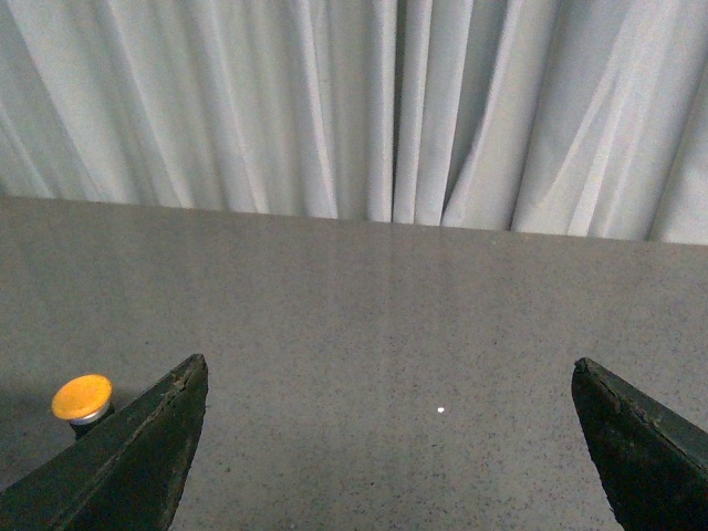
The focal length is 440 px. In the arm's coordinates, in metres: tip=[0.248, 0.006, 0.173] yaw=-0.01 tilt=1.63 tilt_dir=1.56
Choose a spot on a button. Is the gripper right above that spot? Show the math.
Button: at (83, 399)
Where the gripper would land: below the image
Gap right in the image ≈ -0.204 m
Gap up in the image ≈ 0.152 m
Image right, in the arm's axes = (cos(yaw), sin(yaw)) = (cos(-0.01), sin(-0.01)) = (1.000, -0.010)
Image up, in the arm's axes = (-sin(yaw), cos(yaw)) = (0.010, 1.000)
Move = gap right · image right + gap up · image up = -0.204 · (1.000, -0.010) + 0.152 · (0.010, 1.000) = (-0.202, 0.154) m
Goal = tip + move = (0.248, 0.006) + (-0.202, 0.154) = (0.046, 0.160) m
Length of the move = √((-0.202)² + 0.154²) = 0.254 m
Lined up (within 0.02 m)? 0.254 ≥ 0.02, so no
